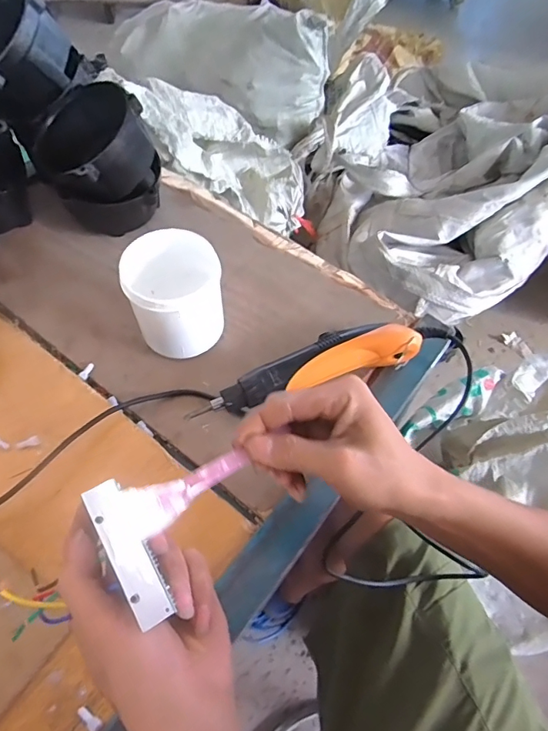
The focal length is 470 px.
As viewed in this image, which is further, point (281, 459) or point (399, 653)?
point (399, 653)

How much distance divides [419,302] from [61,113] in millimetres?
959

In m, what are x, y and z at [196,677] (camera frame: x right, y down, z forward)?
(-0.042, 0.169, 0.254)

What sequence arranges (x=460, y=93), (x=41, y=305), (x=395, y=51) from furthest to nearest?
1. (x=395, y=51)
2. (x=460, y=93)
3. (x=41, y=305)

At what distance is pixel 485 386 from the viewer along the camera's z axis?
29.60 inches

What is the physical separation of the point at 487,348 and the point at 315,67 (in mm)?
1017

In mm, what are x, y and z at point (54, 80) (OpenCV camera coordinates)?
(-254, -330, 542)

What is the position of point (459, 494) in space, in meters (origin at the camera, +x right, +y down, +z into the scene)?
(0.126, 0.088, 0.318)

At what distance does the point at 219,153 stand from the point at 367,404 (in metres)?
0.653

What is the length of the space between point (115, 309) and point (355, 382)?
35.2 cm

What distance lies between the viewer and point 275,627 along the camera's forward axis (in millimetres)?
1047

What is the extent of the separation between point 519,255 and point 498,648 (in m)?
1.022

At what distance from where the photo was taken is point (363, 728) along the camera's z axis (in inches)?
18.50

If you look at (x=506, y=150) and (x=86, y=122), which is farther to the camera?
(x=506, y=150)

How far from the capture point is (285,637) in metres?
1.049

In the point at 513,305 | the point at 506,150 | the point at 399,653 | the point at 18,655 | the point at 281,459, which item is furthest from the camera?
the point at 513,305

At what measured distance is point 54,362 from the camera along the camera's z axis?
1.671 feet

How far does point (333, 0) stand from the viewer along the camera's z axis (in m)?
1.488

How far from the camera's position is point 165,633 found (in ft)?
0.846

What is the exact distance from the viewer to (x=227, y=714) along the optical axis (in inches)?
10.11

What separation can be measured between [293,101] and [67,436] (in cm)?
132.8

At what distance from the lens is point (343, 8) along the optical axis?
147.1 centimetres
